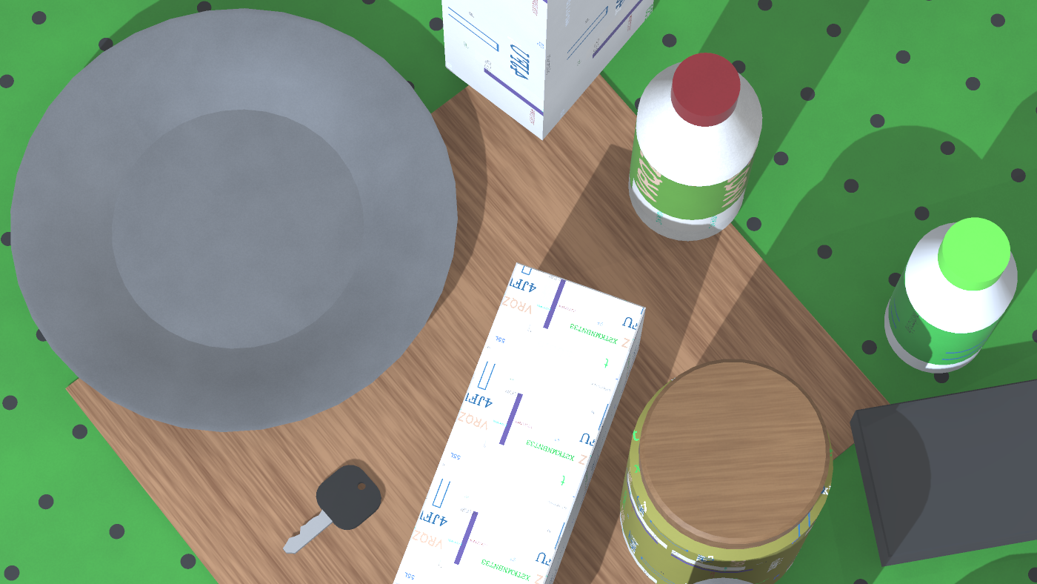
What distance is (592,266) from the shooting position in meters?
1.259

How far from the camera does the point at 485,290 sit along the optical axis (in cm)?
125.6

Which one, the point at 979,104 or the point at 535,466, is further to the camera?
the point at 979,104

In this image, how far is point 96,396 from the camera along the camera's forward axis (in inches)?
48.79

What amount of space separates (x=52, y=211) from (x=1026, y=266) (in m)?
0.471

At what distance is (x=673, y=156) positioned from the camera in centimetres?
117.1

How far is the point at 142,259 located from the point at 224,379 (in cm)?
7.5

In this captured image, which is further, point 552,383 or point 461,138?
point 461,138

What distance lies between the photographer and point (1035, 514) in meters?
1.199

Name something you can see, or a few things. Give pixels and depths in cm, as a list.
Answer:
- bottle (693, 147): 116.4 cm

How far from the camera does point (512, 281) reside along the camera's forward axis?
1.183 meters

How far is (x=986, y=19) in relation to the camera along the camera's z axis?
1.301 metres

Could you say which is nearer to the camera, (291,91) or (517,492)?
(517,492)

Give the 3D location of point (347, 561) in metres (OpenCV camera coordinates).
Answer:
(-0.080, 0.126, 1.216)

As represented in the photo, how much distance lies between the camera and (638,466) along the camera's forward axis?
1.115 m

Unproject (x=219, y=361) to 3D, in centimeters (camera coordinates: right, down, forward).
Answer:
(-14.2, 3.3, 123.7)

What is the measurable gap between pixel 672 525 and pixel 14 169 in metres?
0.390

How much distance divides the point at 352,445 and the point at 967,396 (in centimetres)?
29.0
